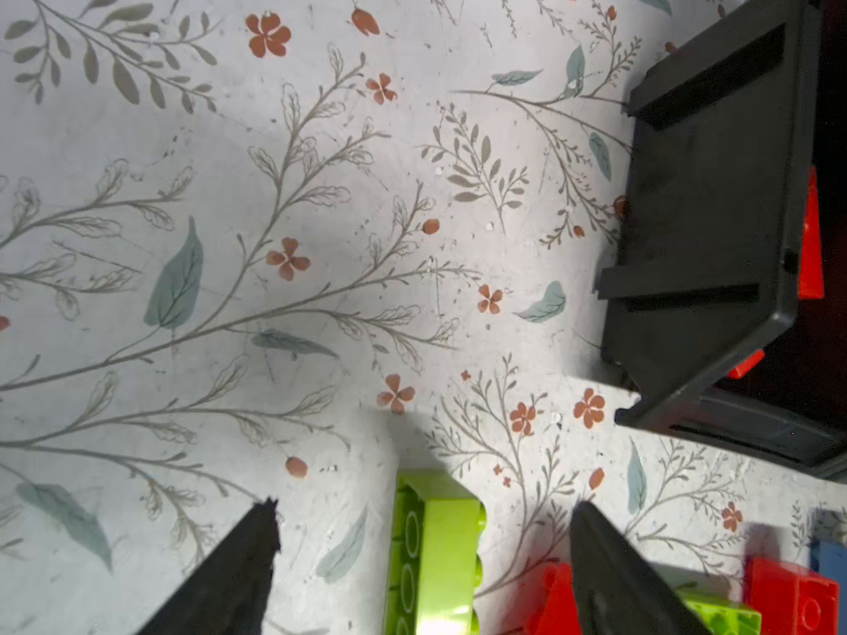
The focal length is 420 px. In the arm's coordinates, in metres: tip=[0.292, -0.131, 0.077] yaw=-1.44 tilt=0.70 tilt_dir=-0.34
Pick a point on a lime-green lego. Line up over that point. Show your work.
Lime-green lego: at (434, 562)
Going straight down, the gripper lands at: (359, 459)
Offset right in the picture ≈ 0.015 m
Offset up in the picture ≈ -0.021 m
Picture right, in the arm's axes = (cos(yaw), sin(yaw)) = (cos(-1.44), sin(-1.44)) = (0.130, -0.991)
Picture up, in the arm's axes = (-sin(yaw), cos(yaw)) = (0.991, 0.130)
Move = offset right × picture right + offset up × picture up = 0.015 × (0.130, -0.991) + (-0.021) × (0.991, 0.130) = (-0.019, -0.018) m
Target = tip + move = (0.292, -0.131) + (-0.019, -0.018) = (0.273, -0.149) m
Length of the move = √((-0.019)² + (-0.018)²) = 0.026 m
Lined up before the move (within 0.02 m)? 0.026 ≥ 0.02, so no
